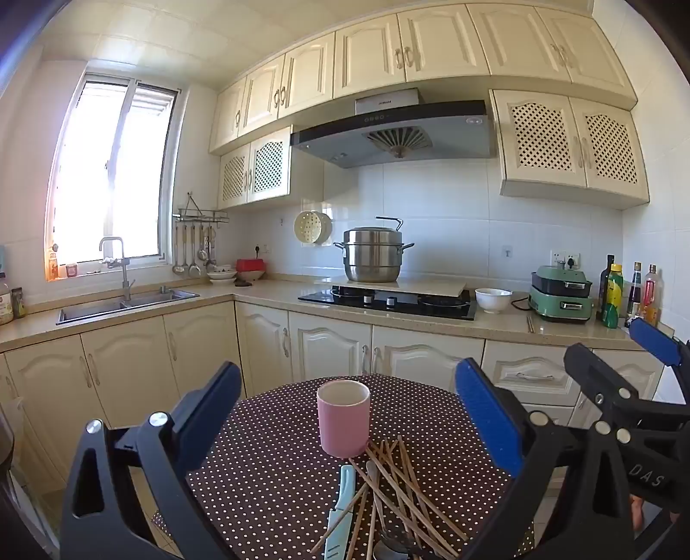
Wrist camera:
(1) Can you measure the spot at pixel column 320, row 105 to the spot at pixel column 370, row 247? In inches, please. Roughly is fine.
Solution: 31 in.
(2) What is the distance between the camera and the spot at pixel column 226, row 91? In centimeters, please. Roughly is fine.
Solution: 145 cm.
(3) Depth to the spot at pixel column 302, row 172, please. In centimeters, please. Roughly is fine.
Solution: 146 cm.
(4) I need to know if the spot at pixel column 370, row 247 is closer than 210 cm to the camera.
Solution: Yes.
